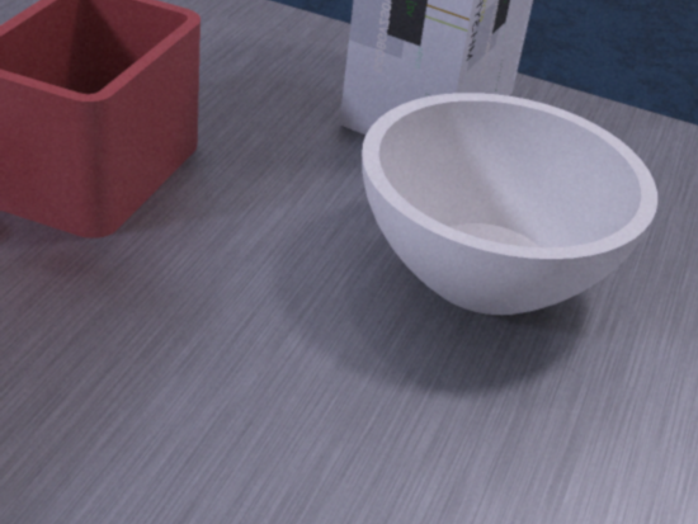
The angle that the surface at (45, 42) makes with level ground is 90 degrees.
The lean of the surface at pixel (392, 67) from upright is 0 degrees.
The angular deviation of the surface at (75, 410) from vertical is 90 degrees.
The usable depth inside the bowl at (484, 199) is 3.5 centimetres.
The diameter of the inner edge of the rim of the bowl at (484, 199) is 7.8 centimetres.
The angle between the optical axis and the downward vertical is 53 degrees.
